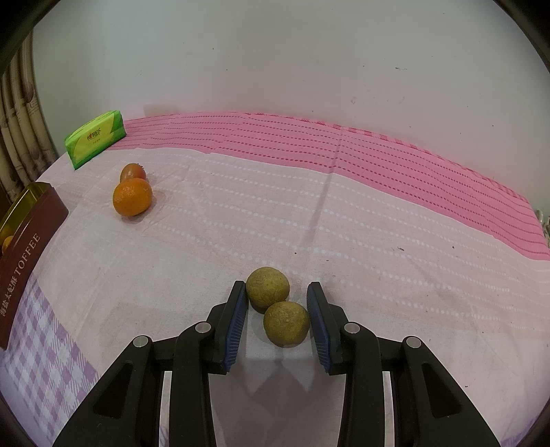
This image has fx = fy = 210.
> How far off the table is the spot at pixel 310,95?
0.042 meters
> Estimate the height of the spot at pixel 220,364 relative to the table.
0.045 meters
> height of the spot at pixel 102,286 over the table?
0.000 meters
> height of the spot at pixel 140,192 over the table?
0.022 meters
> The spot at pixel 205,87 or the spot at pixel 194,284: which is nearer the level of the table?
The spot at pixel 194,284
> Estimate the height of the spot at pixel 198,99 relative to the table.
0.027 meters
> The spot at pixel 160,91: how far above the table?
0.058 meters
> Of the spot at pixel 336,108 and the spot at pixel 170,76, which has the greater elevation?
The spot at pixel 170,76
